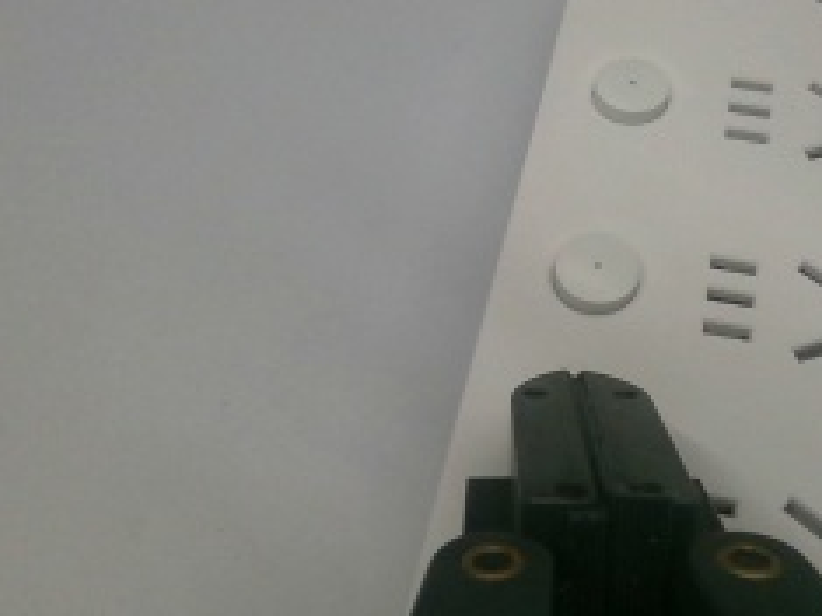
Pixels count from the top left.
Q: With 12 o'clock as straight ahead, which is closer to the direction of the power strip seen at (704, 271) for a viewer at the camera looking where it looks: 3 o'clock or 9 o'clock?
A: 3 o'clock
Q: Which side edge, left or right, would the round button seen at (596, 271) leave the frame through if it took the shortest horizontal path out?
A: right
